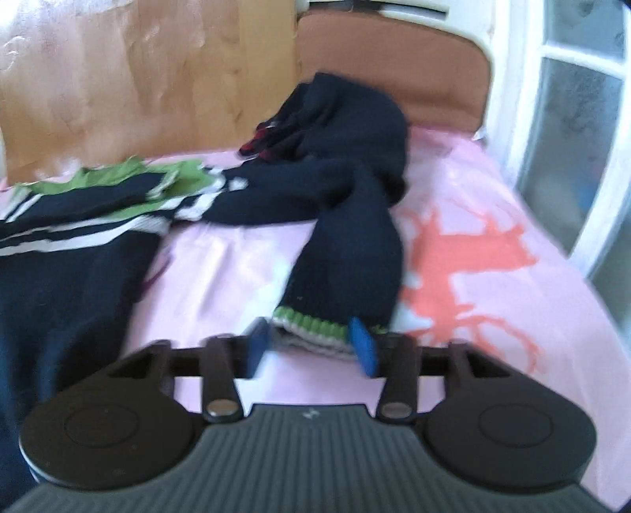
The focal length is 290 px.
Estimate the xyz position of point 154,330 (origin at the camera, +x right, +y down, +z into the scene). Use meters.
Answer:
(-0.098, 0.050, 0.173)

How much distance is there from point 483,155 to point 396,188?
0.29 m

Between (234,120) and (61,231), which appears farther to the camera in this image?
(234,120)

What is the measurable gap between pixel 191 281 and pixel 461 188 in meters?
0.30

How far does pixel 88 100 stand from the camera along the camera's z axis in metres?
0.43

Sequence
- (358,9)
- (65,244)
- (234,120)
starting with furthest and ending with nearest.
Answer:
(234,120) > (358,9) > (65,244)

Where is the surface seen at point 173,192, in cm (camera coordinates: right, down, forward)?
(-15.3, -7.3, 32.3)

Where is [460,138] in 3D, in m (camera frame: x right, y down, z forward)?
(0.286, -0.212, 0.457)

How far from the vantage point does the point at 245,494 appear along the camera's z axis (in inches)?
1.36

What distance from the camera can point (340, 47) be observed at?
15.65 inches

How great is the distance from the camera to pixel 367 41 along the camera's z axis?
0.39 m

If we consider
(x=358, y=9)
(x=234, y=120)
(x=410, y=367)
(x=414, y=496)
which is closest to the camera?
(x=414, y=496)

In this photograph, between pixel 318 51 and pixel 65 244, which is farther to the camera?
pixel 318 51

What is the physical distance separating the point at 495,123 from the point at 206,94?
20.51 inches

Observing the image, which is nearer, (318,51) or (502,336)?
(502,336)

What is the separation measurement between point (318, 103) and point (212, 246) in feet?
0.72

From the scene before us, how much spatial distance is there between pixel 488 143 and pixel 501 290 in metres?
0.40

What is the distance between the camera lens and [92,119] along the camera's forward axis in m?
0.45

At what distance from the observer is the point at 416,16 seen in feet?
1.17

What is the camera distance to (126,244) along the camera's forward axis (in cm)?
23.5

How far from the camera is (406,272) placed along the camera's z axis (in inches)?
8.39

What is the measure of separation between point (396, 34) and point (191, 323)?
511 mm

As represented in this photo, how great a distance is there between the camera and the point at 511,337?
158mm
